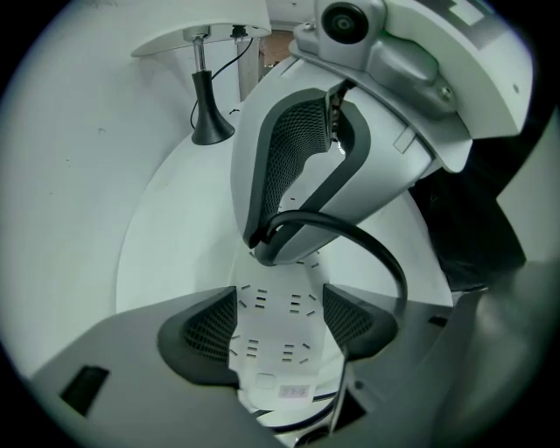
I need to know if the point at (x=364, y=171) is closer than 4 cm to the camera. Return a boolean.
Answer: False
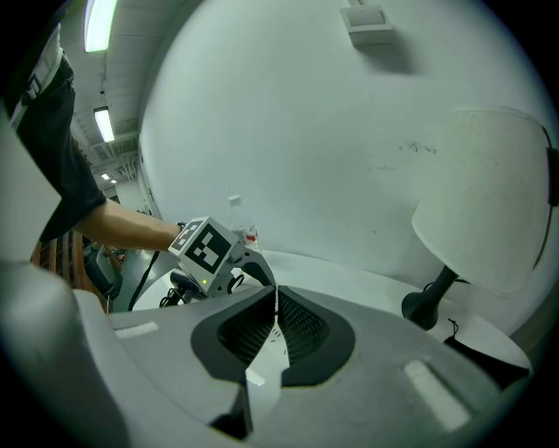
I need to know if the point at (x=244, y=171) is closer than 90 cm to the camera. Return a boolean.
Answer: True
